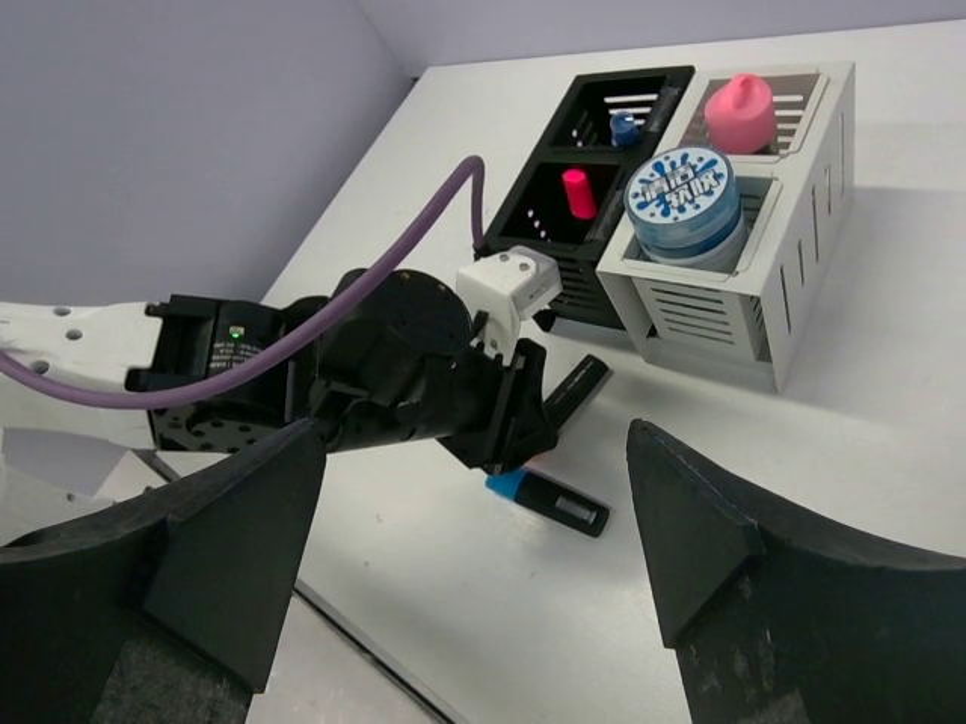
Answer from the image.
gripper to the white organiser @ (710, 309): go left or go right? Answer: Right
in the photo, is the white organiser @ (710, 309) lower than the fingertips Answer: No
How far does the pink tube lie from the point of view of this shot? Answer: About 37.2 cm
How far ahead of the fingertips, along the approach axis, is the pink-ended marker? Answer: About 30.8 cm
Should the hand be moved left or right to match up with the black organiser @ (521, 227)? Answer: Right
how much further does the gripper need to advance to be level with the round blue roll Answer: About 20.4 cm
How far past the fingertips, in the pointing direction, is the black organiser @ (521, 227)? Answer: About 30.5 cm
